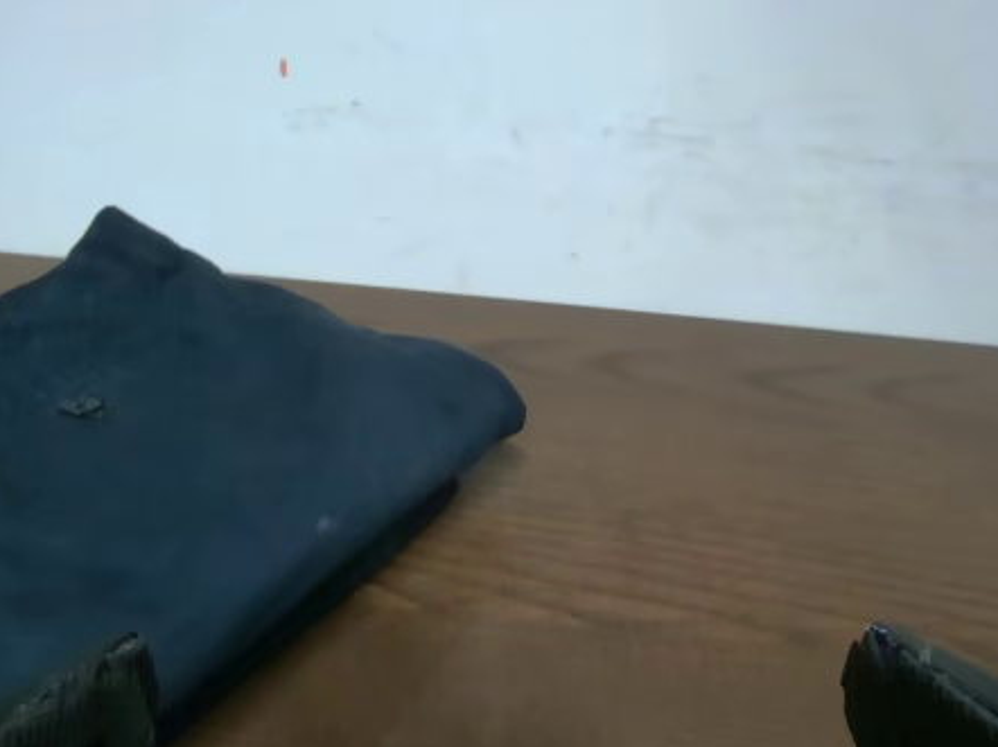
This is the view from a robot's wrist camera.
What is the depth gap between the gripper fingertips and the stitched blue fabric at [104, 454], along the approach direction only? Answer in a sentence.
That'd be 16.4 cm.
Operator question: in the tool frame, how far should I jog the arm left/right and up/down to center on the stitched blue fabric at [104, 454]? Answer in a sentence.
Move 14.8 cm left and 6.3 cm down.
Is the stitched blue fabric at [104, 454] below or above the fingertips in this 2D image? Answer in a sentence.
In the 2D image, the stitched blue fabric at [104, 454] is above the fingertips.
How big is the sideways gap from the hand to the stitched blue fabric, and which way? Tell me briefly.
Estimate: 14.8 cm left.
